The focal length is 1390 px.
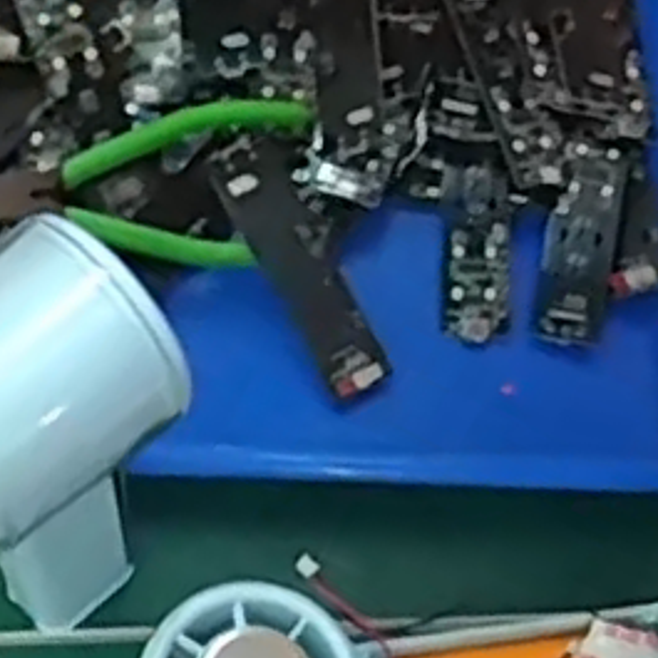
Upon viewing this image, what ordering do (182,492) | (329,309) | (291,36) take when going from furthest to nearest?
(291,36) → (329,309) → (182,492)

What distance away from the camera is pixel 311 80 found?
49.3cm

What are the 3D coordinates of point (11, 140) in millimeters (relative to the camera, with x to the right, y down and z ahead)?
(-108, -64, 473)

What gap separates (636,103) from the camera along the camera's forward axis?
0.501 meters

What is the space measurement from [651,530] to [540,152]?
138 mm

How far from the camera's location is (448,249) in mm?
480

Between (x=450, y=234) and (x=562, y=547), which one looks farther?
(x=450, y=234)

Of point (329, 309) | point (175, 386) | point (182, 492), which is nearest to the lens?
point (175, 386)

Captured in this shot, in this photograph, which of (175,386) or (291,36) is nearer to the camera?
(175,386)

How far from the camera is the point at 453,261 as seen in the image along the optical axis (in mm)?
478

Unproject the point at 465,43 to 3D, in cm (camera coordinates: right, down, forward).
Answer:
(4.9, -10.2, 50.1)

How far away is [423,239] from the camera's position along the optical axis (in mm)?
487

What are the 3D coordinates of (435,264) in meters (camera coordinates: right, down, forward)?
(0.037, -0.022, 0.479)

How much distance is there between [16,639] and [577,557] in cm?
17.2

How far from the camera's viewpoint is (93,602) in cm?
41.7

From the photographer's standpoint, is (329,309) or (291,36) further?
(291,36)

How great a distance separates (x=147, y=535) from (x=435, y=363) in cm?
11.2

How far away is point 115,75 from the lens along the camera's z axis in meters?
0.481

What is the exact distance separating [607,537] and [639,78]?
0.576ft

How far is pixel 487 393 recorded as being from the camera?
455mm

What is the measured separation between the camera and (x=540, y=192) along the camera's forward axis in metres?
0.486

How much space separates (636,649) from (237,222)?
184 millimetres

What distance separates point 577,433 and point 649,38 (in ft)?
0.541
